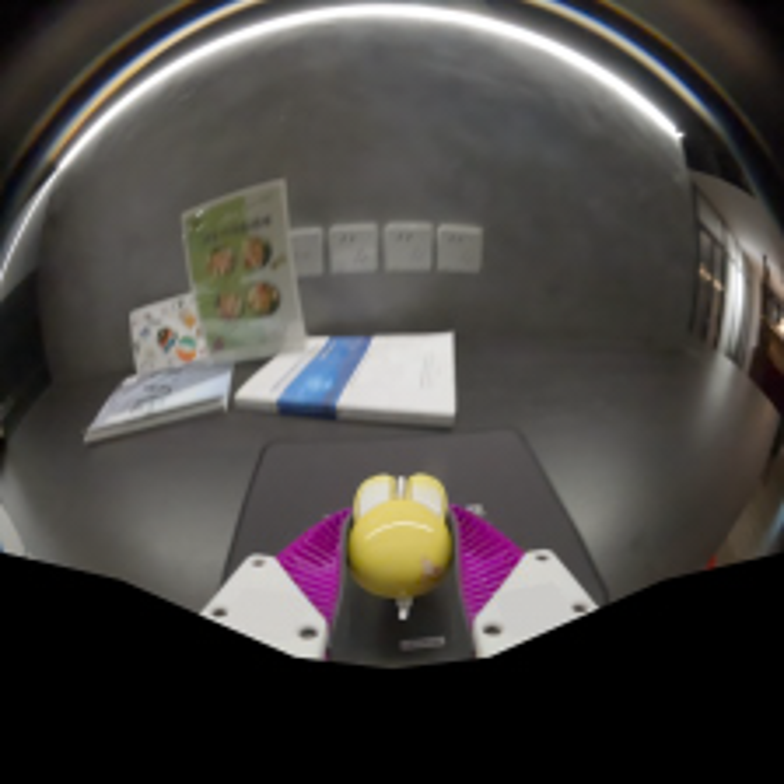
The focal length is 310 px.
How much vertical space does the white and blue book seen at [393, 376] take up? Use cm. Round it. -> The white and blue book seen at [393, 376] stands 3 cm high.
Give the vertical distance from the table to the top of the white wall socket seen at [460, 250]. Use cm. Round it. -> The top of the white wall socket seen at [460, 250] is 23 cm above the table.
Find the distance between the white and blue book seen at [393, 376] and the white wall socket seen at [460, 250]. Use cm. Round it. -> distance from the white and blue book seen at [393, 376] to the white wall socket seen at [460, 250] is roughly 31 cm
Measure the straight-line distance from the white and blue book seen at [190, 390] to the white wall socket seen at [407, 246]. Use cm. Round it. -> distance from the white and blue book seen at [190, 390] to the white wall socket seen at [407, 246] is roughly 47 cm
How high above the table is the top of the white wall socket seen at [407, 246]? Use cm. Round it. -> The top of the white wall socket seen at [407, 246] is 23 cm above the table.
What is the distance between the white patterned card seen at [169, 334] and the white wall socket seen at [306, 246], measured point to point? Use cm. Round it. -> The white patterned card seen at [169, 334] and the white wall socket seen at [306, 246] sit about 35 cm from each other.
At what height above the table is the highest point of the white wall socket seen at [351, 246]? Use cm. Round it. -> The top of the white wall socket seen at [351, 246] is 23 cm above the table.
